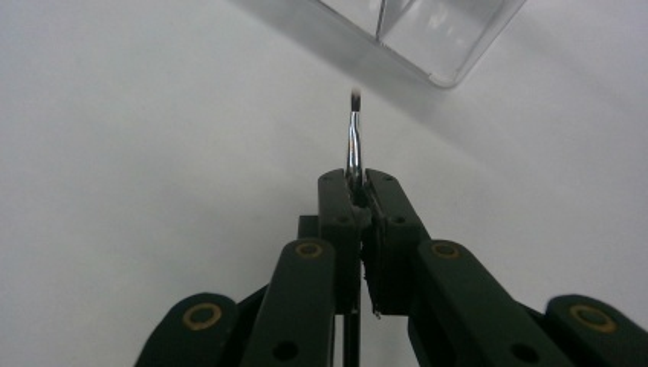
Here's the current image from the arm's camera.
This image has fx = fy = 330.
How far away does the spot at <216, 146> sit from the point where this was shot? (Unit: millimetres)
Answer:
158 mm.
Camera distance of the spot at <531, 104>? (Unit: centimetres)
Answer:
15 cm.
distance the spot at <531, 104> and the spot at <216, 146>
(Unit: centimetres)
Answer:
Around 15 cm.
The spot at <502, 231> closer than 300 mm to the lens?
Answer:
yes
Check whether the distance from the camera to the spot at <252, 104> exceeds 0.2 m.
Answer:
no
